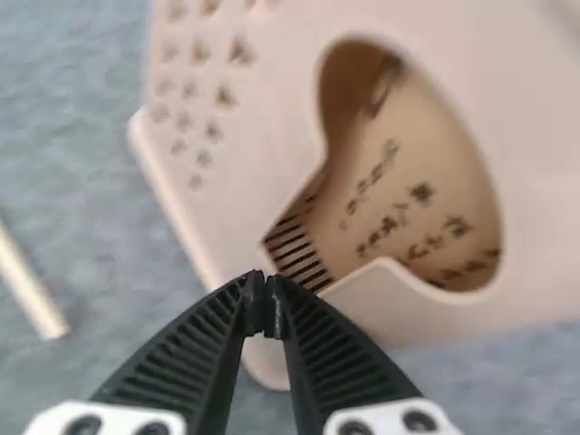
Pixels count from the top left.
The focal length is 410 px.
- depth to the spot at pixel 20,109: 176 mm
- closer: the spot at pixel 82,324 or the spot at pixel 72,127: the spot at pixel 82,324
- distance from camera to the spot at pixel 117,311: 158 mm
